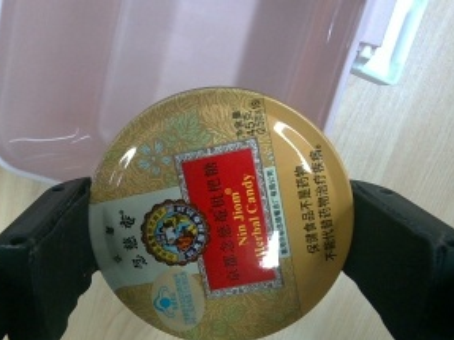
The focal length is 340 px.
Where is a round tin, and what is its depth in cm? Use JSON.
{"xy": [220, 204], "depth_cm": 8.7}
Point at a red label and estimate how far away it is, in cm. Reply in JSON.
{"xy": [220, 176], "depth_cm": 8.6}
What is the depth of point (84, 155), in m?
0.222
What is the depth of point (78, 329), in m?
0.322
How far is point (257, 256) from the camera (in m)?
0.090
